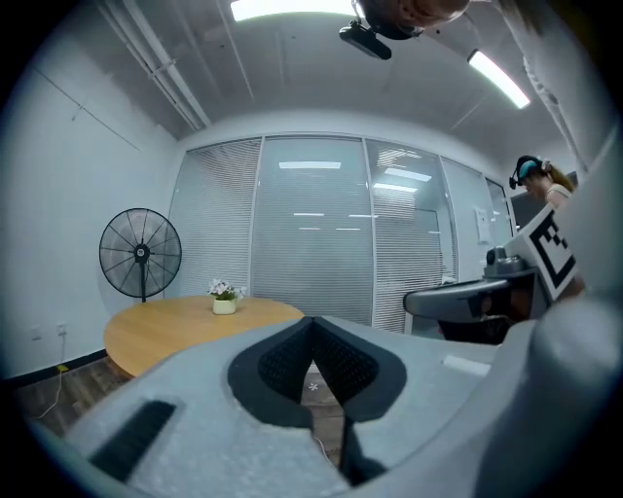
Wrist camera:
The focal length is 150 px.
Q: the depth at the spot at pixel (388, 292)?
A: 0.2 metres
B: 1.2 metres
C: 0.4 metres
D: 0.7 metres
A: B: 1.2 metres
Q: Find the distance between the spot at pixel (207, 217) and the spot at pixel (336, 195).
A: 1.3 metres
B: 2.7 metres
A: A: 1.3 metres
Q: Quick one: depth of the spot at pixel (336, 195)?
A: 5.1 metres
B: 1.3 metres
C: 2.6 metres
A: B: 1.3 metres
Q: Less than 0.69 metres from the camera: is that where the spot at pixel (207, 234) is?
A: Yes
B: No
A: B: No
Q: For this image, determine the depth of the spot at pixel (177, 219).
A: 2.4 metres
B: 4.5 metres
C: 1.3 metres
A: C: 1.3 metres
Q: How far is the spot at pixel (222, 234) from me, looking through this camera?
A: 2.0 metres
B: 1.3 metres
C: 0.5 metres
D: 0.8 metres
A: B: 1.3 metres
